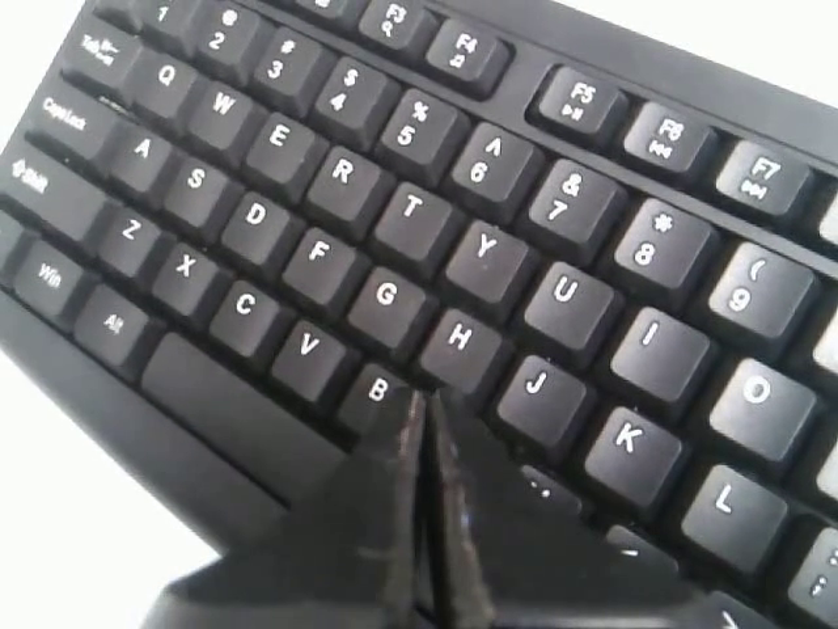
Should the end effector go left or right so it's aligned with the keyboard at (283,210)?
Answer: Left
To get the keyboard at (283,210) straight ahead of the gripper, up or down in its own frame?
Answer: Up
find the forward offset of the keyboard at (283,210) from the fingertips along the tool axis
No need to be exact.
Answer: ~5cm
